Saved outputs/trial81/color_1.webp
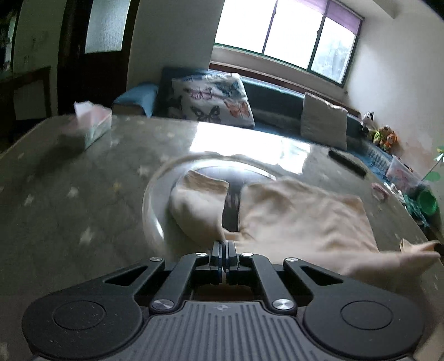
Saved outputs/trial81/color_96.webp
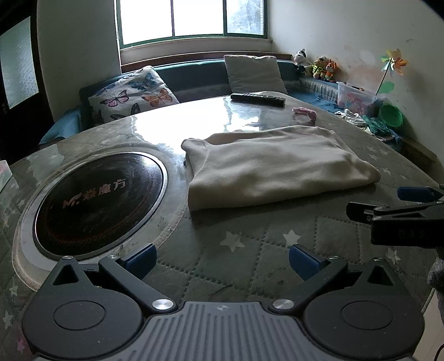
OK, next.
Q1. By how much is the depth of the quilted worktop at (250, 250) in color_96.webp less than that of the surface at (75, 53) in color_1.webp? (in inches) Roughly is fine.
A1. 48

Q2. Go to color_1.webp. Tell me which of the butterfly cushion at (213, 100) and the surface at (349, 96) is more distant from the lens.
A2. surface at (349, 96)

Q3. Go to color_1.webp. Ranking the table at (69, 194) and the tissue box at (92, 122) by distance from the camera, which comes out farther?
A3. tissue box

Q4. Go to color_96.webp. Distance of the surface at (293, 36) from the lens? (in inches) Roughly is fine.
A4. 78

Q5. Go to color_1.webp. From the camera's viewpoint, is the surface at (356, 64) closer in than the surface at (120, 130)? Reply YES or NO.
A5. NO

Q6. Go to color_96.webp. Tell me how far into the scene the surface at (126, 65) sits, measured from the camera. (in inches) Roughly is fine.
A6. 66

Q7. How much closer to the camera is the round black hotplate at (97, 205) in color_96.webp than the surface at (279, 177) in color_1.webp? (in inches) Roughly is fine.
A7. 8

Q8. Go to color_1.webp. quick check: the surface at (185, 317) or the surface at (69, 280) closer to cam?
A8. surface at (185, 317)

